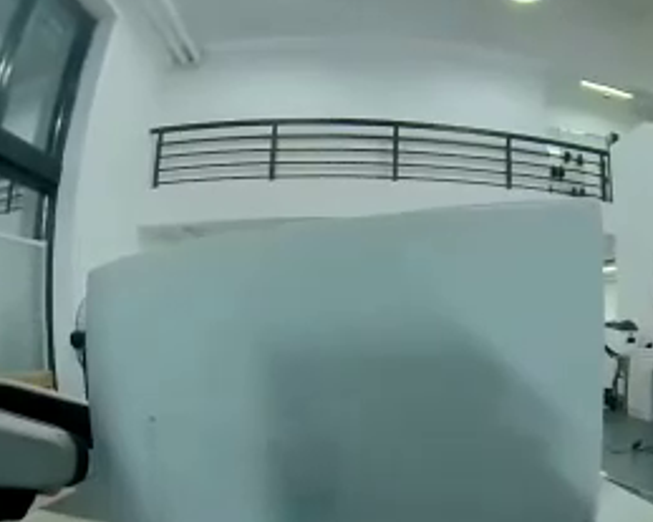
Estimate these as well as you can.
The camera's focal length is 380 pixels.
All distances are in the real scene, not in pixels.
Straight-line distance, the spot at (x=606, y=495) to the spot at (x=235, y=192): 4.92 m.
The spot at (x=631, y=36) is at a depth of 4.81 m.
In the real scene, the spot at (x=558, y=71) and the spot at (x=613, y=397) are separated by 4.91 m, point to point.
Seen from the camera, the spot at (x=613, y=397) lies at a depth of 3.23 m.
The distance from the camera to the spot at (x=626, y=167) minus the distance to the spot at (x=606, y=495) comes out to 3.68 m.
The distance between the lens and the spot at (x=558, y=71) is 5.09 m.
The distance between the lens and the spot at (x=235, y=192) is 4.92 m.
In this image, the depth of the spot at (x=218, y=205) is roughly 4.90 m.
